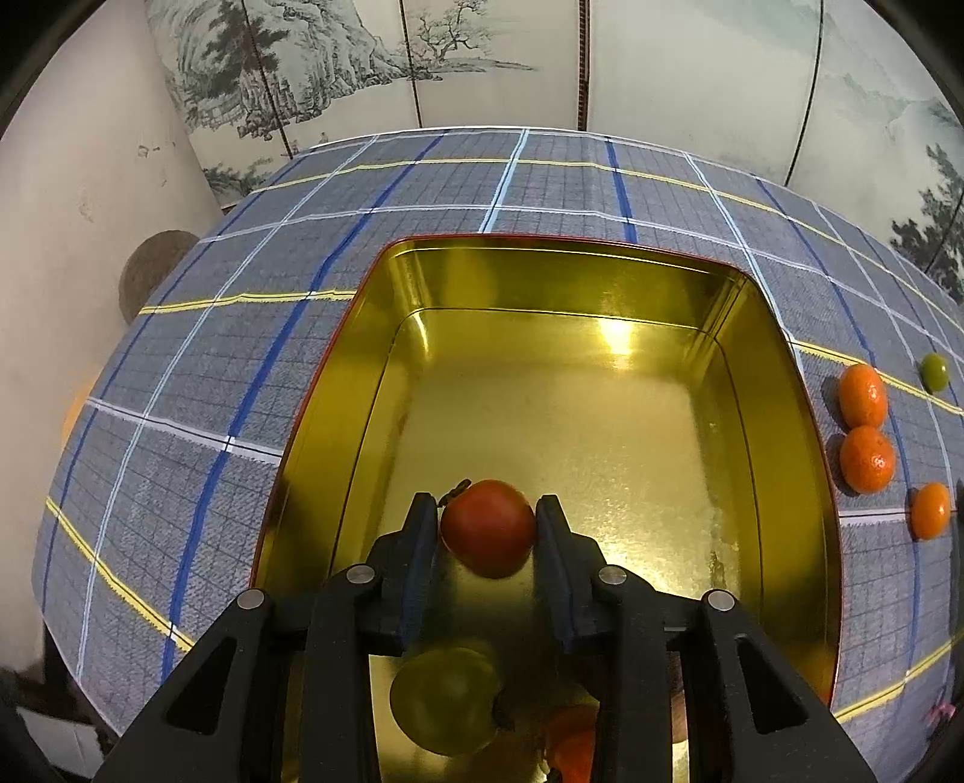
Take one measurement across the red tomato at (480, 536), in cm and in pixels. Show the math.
Physical span ≈ 2.9 cm
Edges: (452, 553), (530, 507)
Span in the image = √((530 − 452)² + (553 − 507)²) = 91 px
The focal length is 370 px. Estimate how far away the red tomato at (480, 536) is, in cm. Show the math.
Distance = focal length × physical span ÷ span in the image = 370 × 2.9 ÷ 91 = 11.8 cm
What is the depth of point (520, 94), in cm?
60.3
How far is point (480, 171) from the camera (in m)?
0.30
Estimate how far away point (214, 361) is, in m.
0.20
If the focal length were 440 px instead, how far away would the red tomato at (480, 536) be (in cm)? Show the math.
Distance = focal length × physical span ÷ span in the image = 440 × 2.9 ÷ 91 = 14.0 cm
